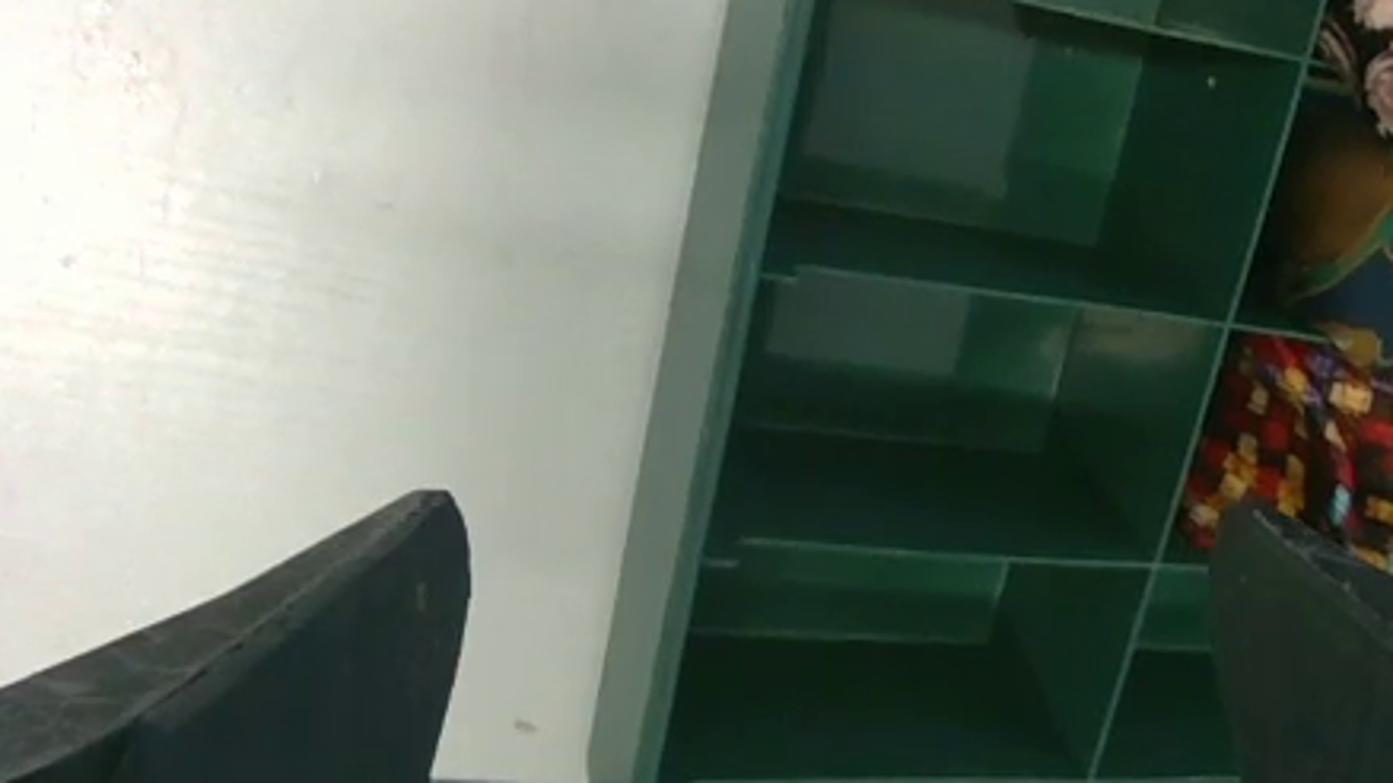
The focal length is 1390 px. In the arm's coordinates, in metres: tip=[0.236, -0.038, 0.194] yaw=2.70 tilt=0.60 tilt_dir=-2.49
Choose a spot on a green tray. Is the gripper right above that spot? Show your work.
Green tray: pixel (733, 313)
Spot straight below the gripper: (594, 149)
Error right in the picture ~ 0.014 m
Error up in the picture ~ -0.016 m
Picture right, in the arm's axes = (cos(yaw), sin(yaw)) = (cos(2.70), sin(2.70)) = (-0.904, 0.427)
Picture up, in the arm's axes = (-sin(yaw), cos(yaw)) = (-0.427, -0.904)
Move = error right * picture right + error up * picture up = 0.014 * (-0.904, 0.427) + (-0.016) * (-0.427, -0.904) = (-0.006, 0.020) m
Goal = tip + move = (0.236, -0.038) + (-0.006, 0.020) = (0.230, -0.018) m
Distance to move = sqrt((-0.006)**2 + 0.020**2) = 0.021 m
Lined up (within 0.02 m)? 0.021 >= 0.02, so no
